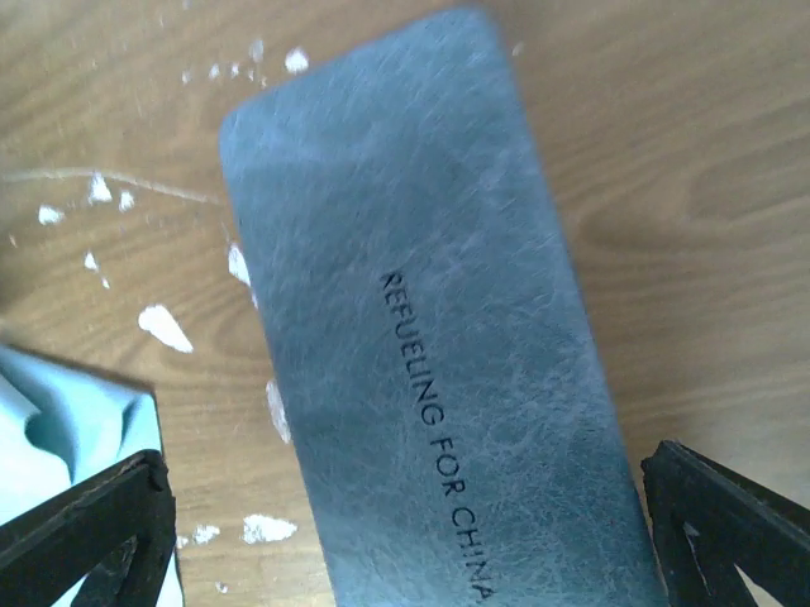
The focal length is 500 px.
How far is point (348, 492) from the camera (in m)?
0.100
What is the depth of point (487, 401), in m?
0.093
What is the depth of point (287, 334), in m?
0.104
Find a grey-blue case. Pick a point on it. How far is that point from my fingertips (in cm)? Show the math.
Where the fingertips would meet: at (409, 475), depth: about 9.6 cm
Grey-blue case: at (451, 414), depth: about 9.4 cm
Forward = object depth - fingertip depth = 9.4 - 9.6 = -0.2 cm
Right of the fingertips: about 0.8 cm
Down from the fingertips: about -1.2 cm
Distance = sqrt(forward^2 + right^2 + down^2) = sqrt((-0.2)^2 + 0.8^2 + (-1.2)^2) = 1.5 cm
